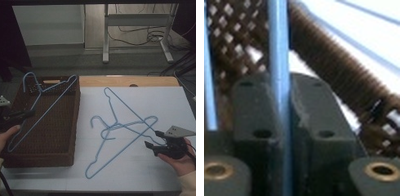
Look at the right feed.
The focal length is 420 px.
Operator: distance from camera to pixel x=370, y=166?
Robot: 8.3cm
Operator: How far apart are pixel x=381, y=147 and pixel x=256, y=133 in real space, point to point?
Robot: 16.9cm
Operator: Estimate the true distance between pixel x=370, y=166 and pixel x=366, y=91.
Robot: 16.6cm
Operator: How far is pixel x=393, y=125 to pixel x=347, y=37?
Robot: 23.6cm
